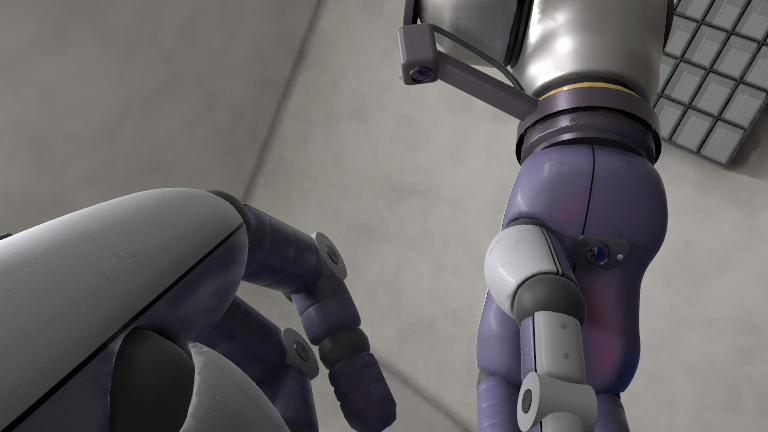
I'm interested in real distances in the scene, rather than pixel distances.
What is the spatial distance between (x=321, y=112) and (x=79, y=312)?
2.211 meters

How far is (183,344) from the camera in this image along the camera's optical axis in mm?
89

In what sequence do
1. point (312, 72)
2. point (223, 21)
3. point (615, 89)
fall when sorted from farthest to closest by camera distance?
point (312, 72)
point (223, 21)
point (615, 89)

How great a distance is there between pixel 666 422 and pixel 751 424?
208mm

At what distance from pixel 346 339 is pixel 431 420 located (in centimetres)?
187.8

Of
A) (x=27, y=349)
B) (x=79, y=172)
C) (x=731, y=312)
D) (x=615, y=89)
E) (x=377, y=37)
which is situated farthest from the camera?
(x=377, y=37)

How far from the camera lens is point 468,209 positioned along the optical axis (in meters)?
1.945

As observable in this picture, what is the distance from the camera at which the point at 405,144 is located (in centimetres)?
205.7

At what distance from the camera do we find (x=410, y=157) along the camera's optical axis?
6.720 feet

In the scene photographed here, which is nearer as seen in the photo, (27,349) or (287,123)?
(27,349)

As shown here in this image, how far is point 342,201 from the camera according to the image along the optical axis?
7.214 ft

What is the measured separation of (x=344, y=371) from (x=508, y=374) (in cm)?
11.0

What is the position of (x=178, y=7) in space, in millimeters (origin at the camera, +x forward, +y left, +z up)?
(1754, 619, 628)

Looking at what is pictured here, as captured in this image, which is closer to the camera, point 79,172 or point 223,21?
point 79,172

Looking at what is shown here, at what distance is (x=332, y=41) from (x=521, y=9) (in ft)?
6.551

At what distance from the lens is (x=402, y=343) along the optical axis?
2.087 metres

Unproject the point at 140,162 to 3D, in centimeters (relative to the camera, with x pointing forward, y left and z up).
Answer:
(192.5, 80.5, 17.7)

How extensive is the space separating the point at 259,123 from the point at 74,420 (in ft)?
7.542

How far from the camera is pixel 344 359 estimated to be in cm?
16.7

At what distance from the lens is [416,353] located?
2.060m

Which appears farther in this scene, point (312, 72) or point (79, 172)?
point (312, 72)

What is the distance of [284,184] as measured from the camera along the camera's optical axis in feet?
7.667

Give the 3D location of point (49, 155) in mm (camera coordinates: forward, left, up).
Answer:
(1661, 954, 173)
